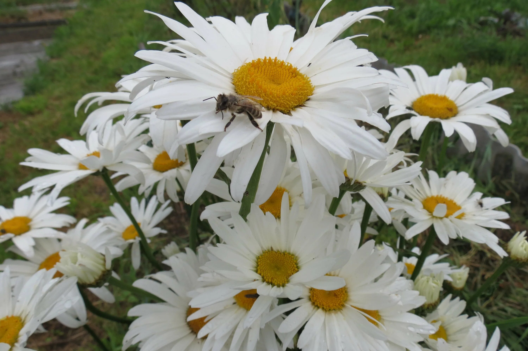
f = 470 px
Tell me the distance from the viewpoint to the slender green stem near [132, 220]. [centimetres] 25.3
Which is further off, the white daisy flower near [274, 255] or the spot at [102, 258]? spot at [102, 258]
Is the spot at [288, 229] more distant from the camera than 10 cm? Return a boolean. true
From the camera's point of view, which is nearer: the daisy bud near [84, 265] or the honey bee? honey bee
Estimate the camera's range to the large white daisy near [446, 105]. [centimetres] 25.6
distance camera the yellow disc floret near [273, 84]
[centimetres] 17.2
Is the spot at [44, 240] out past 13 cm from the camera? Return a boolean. true
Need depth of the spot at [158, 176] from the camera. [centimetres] 26.4
